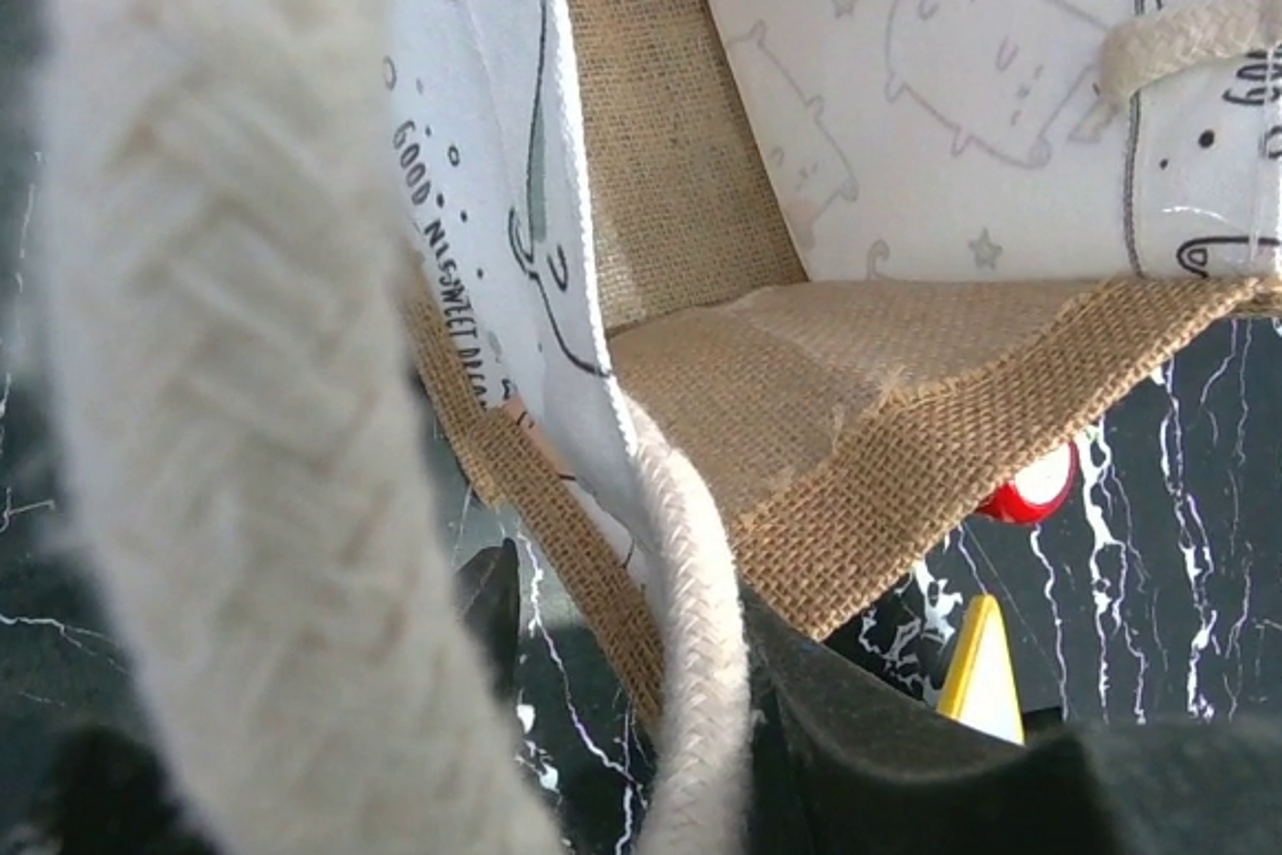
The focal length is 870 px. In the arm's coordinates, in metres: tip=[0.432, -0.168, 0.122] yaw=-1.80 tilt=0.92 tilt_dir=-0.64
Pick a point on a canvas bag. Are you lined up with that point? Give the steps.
Canvas bag: pixel (943, 382)
Going straight down, the gripper lands at: (601, 575)
Gap right in the image ≈ 0.058 m
Gap up in the image ≈ 0.033 m
Image right, in the arm's axes = (cos(yaw), sin(yaw)) = (cos(-1.80), sin(-1.80)) = (-0.227, -0.974)
Image up, in the arm's axes = (-sin(yaw), cos(yaw)) = (0.974, -0.227)
Move = gap right × image right + gap up × image up = 0.058 × (-0.227, -0.974) + 0.033 × (0.974, -0.227) = (0.019, -0.064) m
Target = tip + move = (0.432, -0.168) + (0.019, -0.064) = (0.451, -0.232) m
Distance to move = √(0.019² + (-0.064)²) = 0.067 m
Lined up (within 0.02 m)? 0.067 ≥ 0.02, so no
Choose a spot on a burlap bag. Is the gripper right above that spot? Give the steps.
Burlap bag: pixel (851, 415)
Going straight down, the gripper lands at: (601, 575)
Gap right in the image ≈ 0.044 m
Gap up in the image ≈ 0.028 m
Image right, in the arm's axes = (cos(yaw), sin(yaw)) = (cos(-1.80), sin(-1.80)) = (-0.227, -0.974)
Image up, in the arm's axes = (-sin(yaw), cos(yaw)) = (0.974, -0.227)
Move = gap right × image right + gap up × image up = 0.044 × (-0.227, -0.974) + 0.028 × (0.974, -0.227) = (0.017, -0.049) m
Target = tip + move = (0.432, -0.168) + (0.017, -0.049) = (0.449, -0.217) m
Distance to move = √(0.017² + (-0.049)²) = 0.052 m
Lined up (within 0.02 m)? 0.052 ≥ 0.02, so no
